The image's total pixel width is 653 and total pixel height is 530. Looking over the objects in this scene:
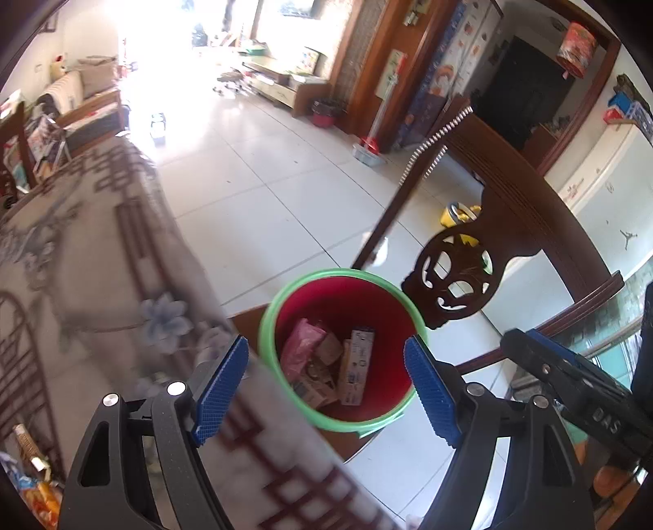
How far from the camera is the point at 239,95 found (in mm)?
2237

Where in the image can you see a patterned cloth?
[90, 260]

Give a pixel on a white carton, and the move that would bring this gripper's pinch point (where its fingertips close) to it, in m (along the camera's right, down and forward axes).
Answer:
(357, 370), offset (0.055, 0.137, 0.294)

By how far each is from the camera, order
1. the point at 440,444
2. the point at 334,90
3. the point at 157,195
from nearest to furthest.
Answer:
the point at 157,195 < the point at 440,444 < the point at 334,90

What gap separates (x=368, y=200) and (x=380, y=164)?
1.785 ft

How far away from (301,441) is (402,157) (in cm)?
240.4

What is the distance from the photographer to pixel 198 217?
3.937ft

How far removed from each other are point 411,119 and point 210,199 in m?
1.825

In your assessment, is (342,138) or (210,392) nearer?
(210,392)

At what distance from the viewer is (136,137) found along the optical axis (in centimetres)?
149.7

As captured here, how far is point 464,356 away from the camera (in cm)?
114.1

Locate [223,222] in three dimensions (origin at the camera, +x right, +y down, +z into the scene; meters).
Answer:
(-0.543, -0.275, 1.218)

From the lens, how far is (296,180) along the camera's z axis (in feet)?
5.050

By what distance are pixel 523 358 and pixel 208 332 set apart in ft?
0.841

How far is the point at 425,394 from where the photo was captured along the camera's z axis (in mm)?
87

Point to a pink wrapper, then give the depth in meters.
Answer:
[299,350], 0.417 meters

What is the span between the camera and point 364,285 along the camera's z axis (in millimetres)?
412

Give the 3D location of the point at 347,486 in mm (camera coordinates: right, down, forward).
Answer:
(20, 199, 173)

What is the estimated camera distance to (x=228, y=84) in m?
2.240

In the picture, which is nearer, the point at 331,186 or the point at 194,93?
the point at 331,186
